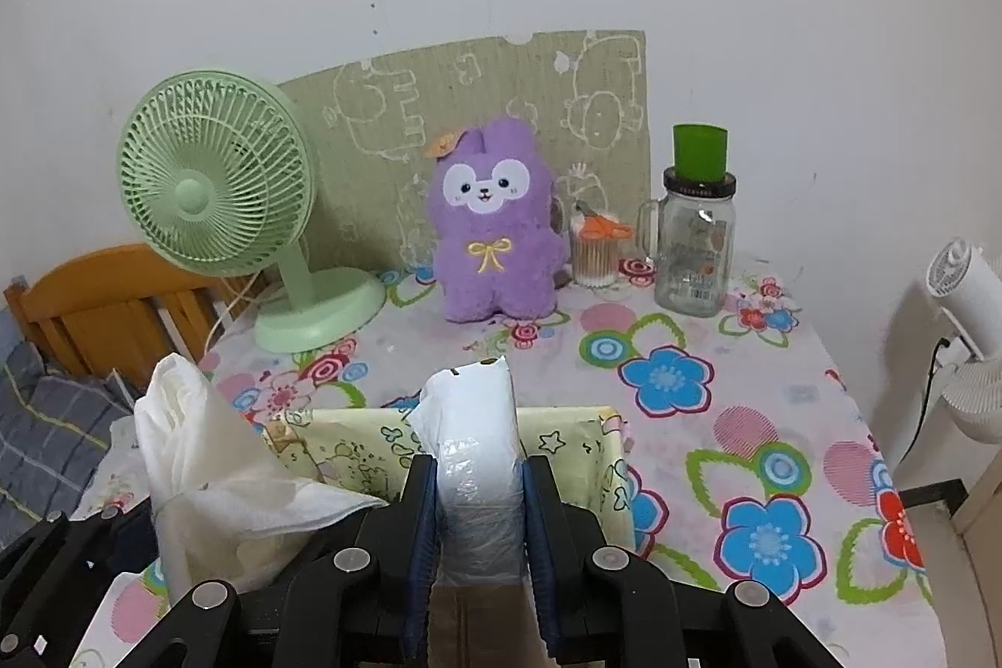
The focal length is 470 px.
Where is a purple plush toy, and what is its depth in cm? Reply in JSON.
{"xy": [501, 253], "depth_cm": 45.2}
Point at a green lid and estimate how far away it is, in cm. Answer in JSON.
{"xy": [701, 144], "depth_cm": 35.1}
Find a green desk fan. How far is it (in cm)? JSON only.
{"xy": [215, 161], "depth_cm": 33.2}
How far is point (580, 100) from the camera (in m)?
0.47
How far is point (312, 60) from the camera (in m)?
0.47
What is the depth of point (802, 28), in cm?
34.1
